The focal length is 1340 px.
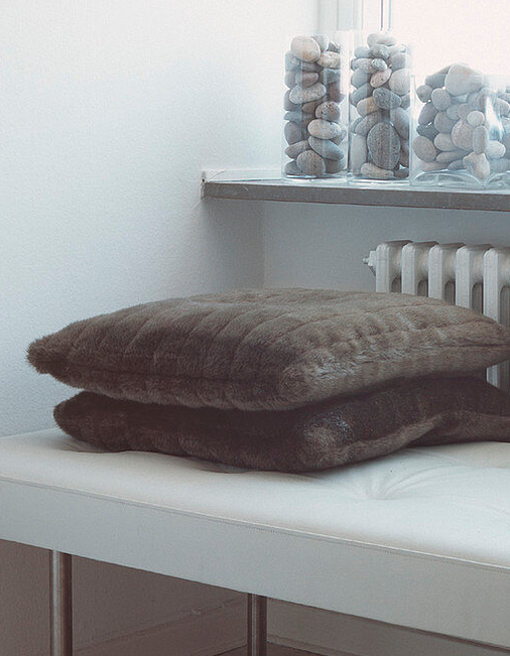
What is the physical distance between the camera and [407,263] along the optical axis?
6.58ft

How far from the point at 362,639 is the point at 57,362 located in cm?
76

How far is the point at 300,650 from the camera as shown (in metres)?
2.24

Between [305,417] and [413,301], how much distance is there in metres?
0.30

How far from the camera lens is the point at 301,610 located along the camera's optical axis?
2.24 meters

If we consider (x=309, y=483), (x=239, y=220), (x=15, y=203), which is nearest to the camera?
(x=309, y=483)

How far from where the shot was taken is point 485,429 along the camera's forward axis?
1.77m

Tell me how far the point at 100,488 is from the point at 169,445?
154mm

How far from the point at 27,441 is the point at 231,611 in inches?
24.5

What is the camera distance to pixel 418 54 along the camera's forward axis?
220 centimetres

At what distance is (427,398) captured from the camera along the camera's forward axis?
1700 millimetres

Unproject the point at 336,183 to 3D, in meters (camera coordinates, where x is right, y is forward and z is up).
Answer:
(0.12, 2.05, 0.22)

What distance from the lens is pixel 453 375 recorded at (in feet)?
5.71

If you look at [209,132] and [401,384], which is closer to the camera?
[401,384]

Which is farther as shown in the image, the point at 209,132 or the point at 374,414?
the point at 209,132

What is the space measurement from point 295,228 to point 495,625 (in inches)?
44.4

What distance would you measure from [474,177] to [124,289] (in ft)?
1.83

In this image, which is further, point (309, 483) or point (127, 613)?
point (127, 613)

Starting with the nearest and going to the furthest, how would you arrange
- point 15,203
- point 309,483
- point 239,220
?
point 309,483
point 15,203
point 239,220

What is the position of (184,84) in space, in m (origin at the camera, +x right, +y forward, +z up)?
(-0.11, 2.10, 0.38)

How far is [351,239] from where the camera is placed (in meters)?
2.20

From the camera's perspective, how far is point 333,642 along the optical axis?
86.9 inches

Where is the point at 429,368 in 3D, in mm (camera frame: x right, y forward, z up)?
(220, 1672, -51)
